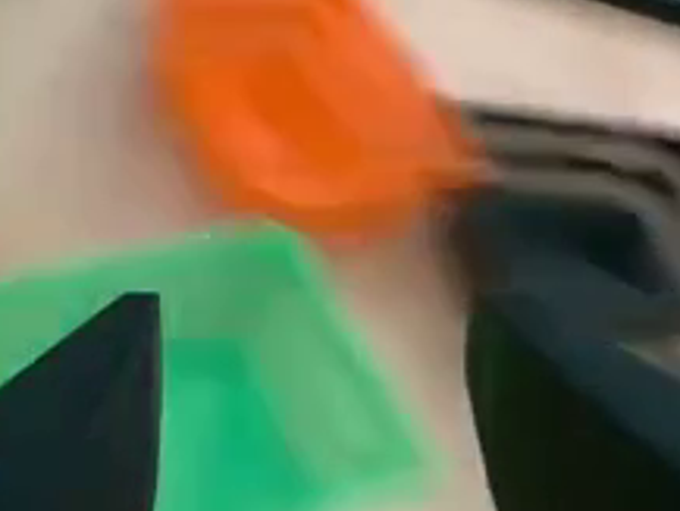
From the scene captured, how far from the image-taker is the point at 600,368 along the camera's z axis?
8.8cm

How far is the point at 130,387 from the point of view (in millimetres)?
83

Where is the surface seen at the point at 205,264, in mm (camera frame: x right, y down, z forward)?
(-52, 3, 384)

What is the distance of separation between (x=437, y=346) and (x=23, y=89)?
0.225m

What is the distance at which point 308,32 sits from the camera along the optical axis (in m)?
0.537

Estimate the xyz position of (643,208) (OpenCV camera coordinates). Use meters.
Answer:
(0.159, -0.026, 0.563)

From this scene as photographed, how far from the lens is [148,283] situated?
0.375 metres

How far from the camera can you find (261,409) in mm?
410

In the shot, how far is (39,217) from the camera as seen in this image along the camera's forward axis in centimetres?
42.3

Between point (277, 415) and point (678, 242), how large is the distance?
0.820 ft

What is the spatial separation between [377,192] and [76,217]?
0.428 feet

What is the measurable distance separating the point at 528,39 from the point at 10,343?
40.6 cm

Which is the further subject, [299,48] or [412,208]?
[299,48]

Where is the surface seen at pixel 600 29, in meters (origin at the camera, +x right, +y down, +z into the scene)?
(0.167, -0.148, 0.676)

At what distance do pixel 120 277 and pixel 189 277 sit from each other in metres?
0.031

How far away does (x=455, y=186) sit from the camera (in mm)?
478

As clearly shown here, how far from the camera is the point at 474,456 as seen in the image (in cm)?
43.8

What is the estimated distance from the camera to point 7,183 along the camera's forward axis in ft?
1.404

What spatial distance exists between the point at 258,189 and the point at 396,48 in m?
0.120
